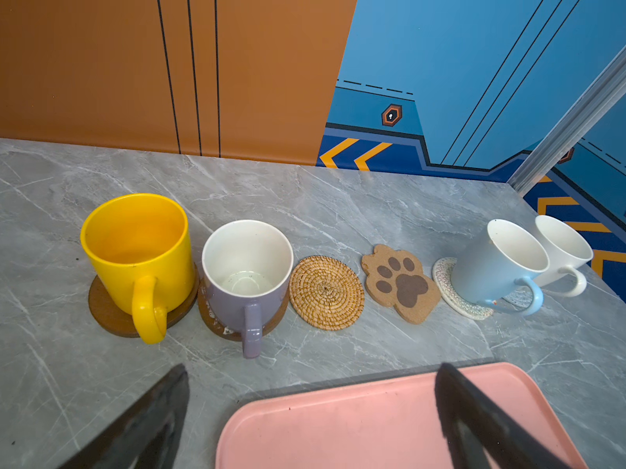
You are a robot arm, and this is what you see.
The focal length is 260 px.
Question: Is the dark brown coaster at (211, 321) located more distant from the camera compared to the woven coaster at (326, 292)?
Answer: No.

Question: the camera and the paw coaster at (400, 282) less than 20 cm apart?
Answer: No.

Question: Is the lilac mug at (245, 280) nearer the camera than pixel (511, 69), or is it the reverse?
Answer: lilac mug at (245, 280)

